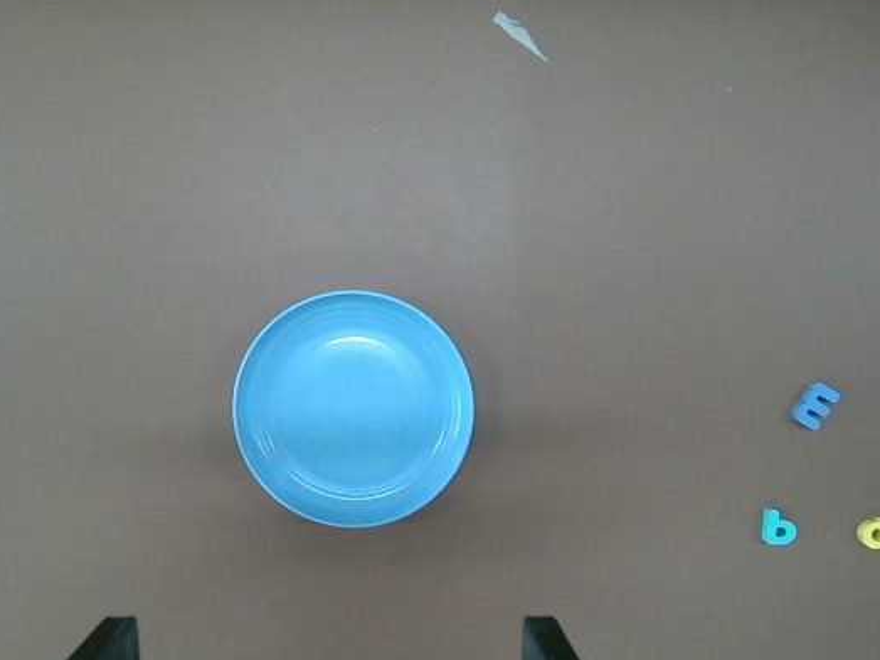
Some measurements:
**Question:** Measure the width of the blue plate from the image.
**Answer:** 19.5 cm

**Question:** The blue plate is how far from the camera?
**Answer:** 55.0 cm

